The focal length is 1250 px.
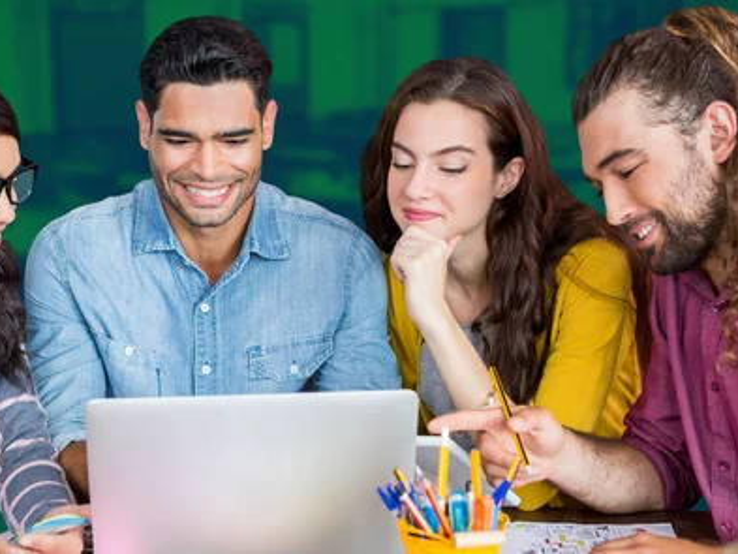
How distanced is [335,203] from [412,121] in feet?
4.94

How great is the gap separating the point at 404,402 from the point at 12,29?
265 centimetres

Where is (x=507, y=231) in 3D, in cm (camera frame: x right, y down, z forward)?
(29, -9, 264)

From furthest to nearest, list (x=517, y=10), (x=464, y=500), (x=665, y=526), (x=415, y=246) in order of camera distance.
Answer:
(x=517, y=10)
(x=415, y=246)
(x=665, y=526)
(x=464, y=500)

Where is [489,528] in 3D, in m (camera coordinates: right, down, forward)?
(0.14, 0.30, 1.50)

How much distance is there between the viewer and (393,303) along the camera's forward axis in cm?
269

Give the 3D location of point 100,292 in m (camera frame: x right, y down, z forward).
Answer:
(-0.55, 0.03, 2.54)

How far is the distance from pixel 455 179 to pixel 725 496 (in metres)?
0.81

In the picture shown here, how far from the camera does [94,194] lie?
392 cm

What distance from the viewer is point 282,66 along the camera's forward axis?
390cm

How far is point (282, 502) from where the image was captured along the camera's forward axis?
5.41ft

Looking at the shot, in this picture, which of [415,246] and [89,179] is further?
[89,179]

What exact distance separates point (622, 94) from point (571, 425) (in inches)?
27.3

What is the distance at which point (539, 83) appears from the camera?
391 cm

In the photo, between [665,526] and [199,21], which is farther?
[199,21]

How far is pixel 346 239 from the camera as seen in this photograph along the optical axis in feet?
8.70

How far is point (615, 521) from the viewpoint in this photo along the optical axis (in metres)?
2.02

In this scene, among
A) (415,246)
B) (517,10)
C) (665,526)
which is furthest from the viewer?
(517,10)

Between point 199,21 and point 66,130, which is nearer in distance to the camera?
point 199,21

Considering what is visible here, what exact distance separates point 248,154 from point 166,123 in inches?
6.8

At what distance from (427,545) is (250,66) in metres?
1.28

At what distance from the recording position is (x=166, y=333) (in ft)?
8.39

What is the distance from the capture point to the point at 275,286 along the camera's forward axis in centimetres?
262
